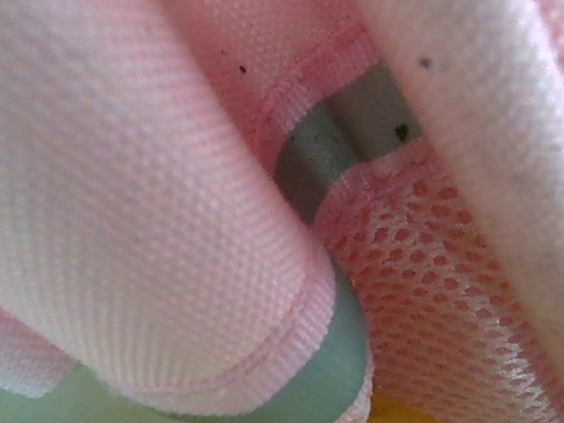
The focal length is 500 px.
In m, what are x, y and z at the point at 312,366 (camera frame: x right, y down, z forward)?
(0.003, 0.017, 0.055)

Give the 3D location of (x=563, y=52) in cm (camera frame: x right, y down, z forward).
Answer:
(2.9, -1.6, 4.9)

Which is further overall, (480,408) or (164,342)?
(480,408)

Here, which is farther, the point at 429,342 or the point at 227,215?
the point at 429,342

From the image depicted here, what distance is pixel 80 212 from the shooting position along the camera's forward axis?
4.6cm

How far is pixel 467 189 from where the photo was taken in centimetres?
5.9

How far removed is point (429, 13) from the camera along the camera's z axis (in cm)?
4.9

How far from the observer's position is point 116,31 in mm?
46

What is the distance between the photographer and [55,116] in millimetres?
43

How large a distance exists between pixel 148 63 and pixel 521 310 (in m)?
0.056

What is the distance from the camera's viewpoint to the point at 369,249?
0.069 meters

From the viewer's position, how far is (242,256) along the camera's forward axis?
5.1 cm

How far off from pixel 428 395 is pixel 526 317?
0.065 ft

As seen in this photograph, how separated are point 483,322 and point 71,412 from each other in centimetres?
7.1

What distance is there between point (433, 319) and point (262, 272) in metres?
0.031

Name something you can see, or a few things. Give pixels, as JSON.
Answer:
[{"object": "coarse mesh panel", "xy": [430, 274]}]

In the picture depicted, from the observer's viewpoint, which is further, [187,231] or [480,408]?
[480,408]

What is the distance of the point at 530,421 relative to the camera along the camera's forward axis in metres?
0.072
